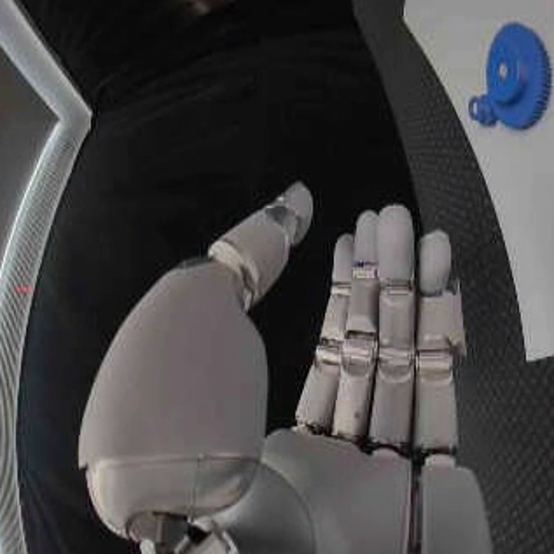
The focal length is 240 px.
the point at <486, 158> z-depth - 15.1 centimeters
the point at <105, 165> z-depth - 96.5 centimeters
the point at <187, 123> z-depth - 90.5 centimeters
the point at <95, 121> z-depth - 112.1 centimeters
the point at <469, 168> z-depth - 18.2 centimeters
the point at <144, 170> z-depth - 88.0 centimeters
